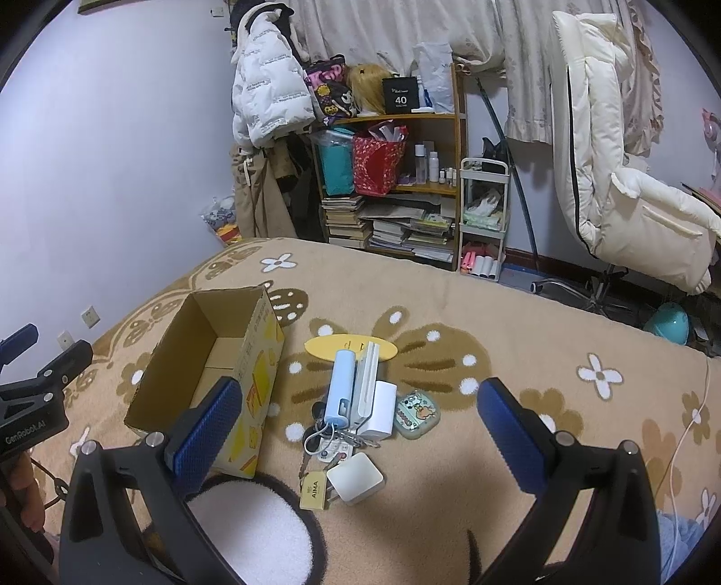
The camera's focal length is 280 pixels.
Depth-wise, the light-blue power bank at 340,387 or the tan tag at 314,488: which comes first? Tell me briefly.
Pretty sure it's the tan tag.

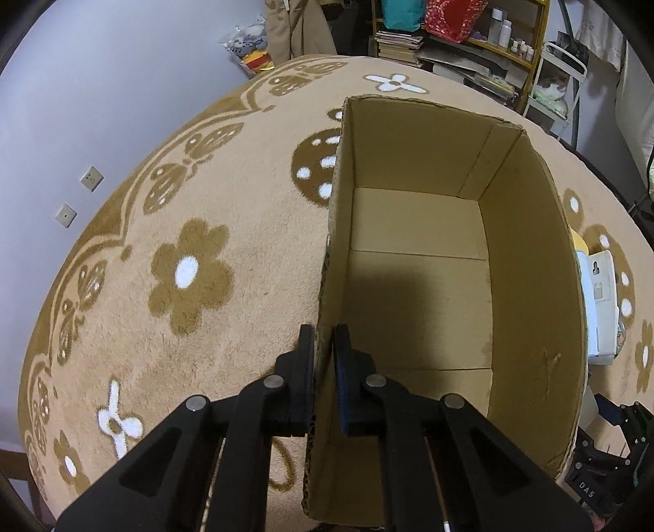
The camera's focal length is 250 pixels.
Depth-wise, the empty open cardboard box at 527,262 or the tan flowered rug at 188,278: which comes first? Tell me briefly.
Pretty sure it's the empty open cardboard box.

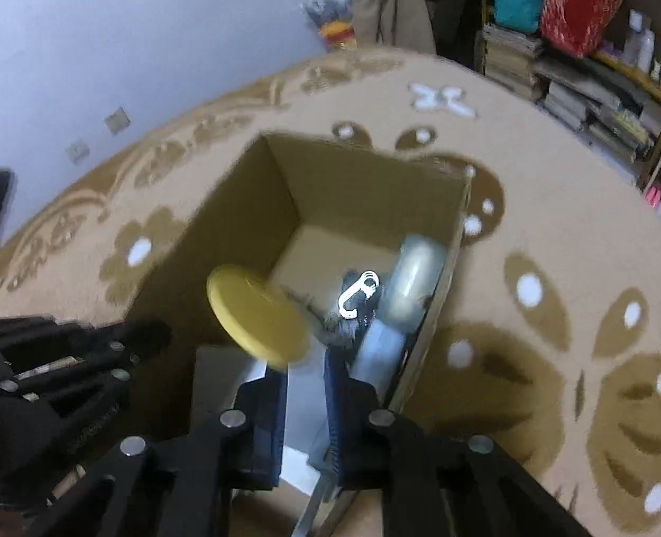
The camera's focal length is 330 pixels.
Depth-wise, the flat yellow oval case at 257,319 or the point at 381,93: which comes first? Tell me briefly.
Pretty sure it's the flat yellow oval case at 257,319.

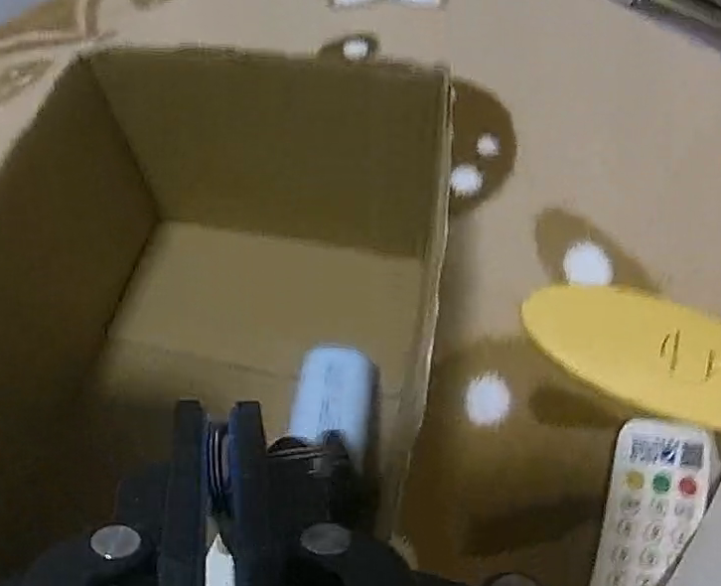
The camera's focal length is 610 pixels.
Depth-wise, the yellow oval disc at 659,359 or the white remote at 649,508: which comes first? Tell me briefly.
Pretty sure it's the white remote.

